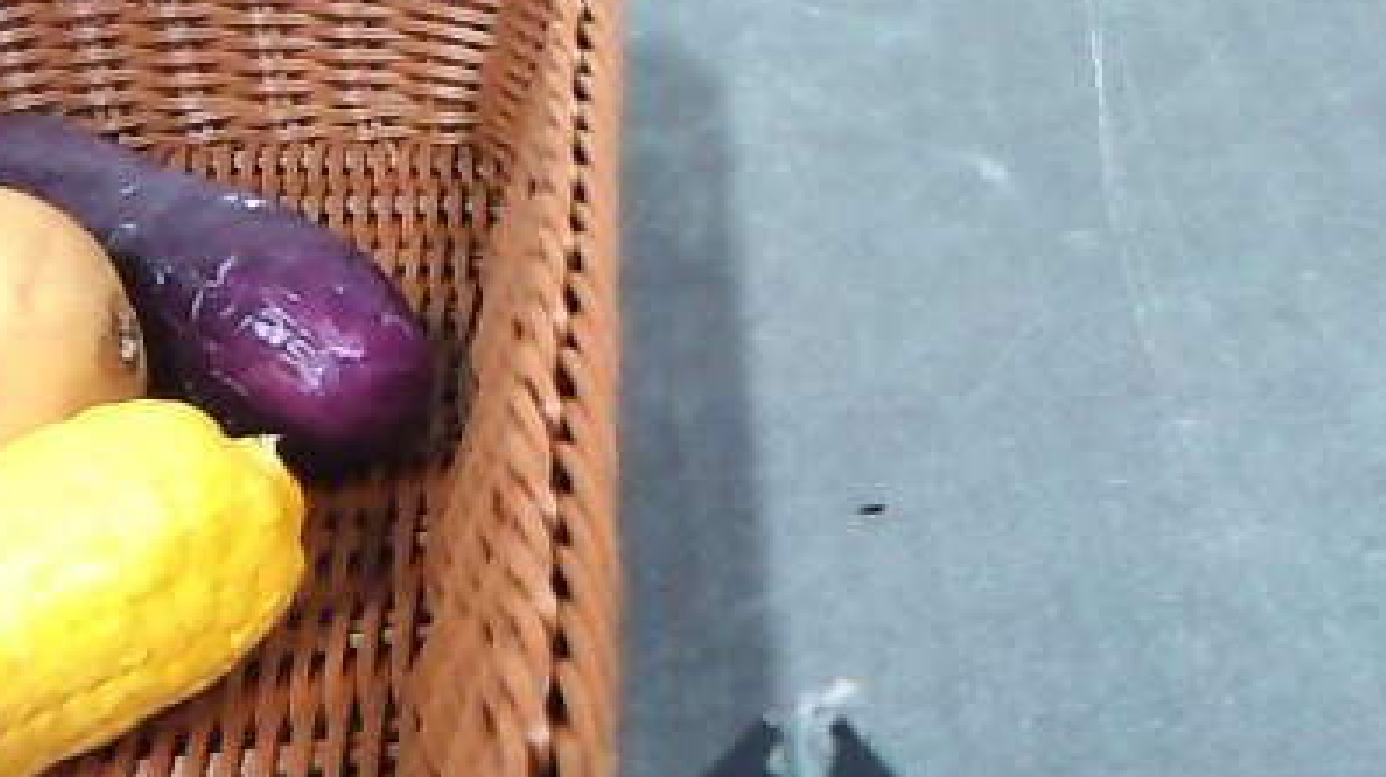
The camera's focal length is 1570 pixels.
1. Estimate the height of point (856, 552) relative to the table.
Its height is 0 mm.
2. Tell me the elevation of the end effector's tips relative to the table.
The drop is 99 mm.
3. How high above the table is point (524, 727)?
It's 67 mm up.
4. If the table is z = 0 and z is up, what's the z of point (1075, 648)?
It's 0 mm up.
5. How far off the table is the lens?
It's 208 mm up.
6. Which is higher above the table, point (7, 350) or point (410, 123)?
Point (7, 350) is higher.
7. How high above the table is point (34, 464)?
Its height is 58 mm.
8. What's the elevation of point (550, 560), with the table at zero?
Its height is 66 mm.
